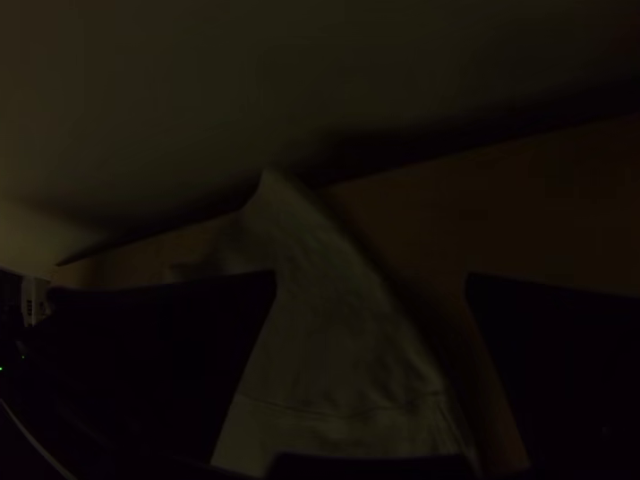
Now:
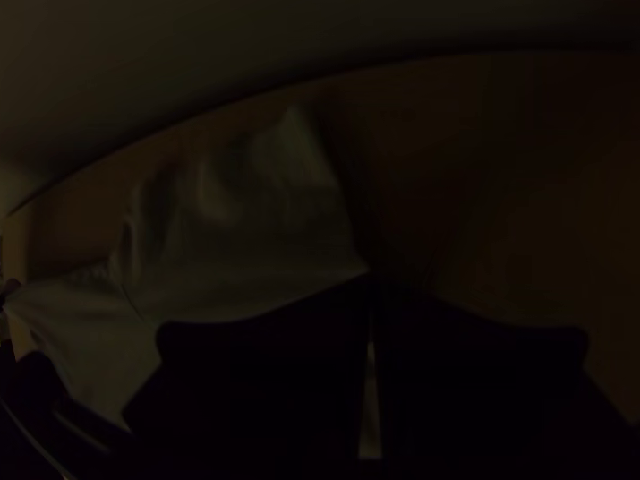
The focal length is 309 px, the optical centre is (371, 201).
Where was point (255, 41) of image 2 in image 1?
[313, 129]
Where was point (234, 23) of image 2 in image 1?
[290, 113]
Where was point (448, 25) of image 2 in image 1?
[511, 98]
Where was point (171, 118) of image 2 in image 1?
[228, 198]
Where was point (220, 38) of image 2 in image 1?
[276, 127]
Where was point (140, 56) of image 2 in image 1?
[190, 144]
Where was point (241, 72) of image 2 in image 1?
[300, 157]
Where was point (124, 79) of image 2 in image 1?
[176, 163]
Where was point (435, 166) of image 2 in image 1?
[510, 264]
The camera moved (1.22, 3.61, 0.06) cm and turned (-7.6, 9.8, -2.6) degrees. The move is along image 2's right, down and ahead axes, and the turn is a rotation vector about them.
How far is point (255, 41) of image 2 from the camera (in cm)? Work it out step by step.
In image 1: (313, 129)
Lens distortion: too large to triangulate
Depth by eye ≈ 18.9 cm
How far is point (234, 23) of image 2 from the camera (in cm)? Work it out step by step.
In image 1: (290, 113)
Lens distortion: too large to triangulate
Depth by eye ≈ 16.7 cm
